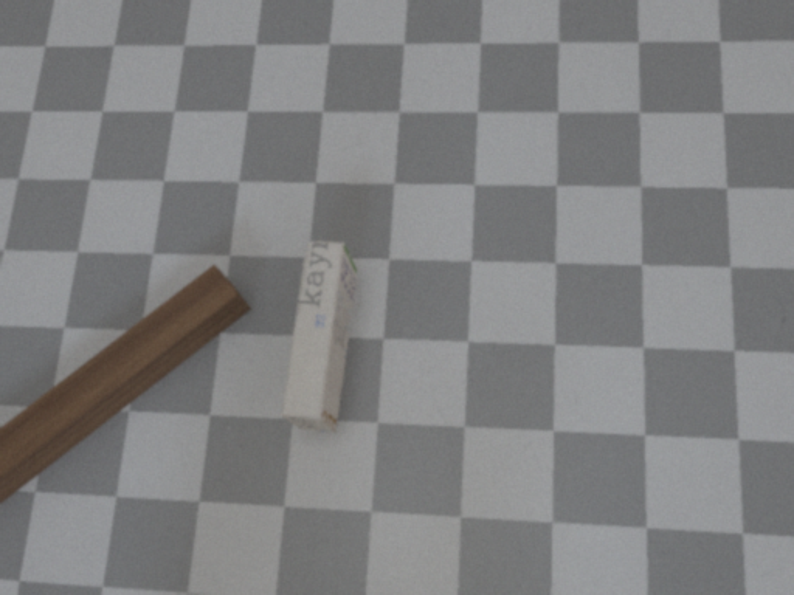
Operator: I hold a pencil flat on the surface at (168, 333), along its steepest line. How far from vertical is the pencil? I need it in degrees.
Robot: 89 degrees
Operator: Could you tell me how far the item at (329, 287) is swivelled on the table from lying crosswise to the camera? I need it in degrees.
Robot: 84 degrees
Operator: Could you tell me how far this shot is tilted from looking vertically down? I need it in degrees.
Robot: 18 degrees
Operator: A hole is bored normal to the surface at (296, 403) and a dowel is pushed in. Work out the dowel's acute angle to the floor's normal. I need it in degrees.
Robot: 0 degrees
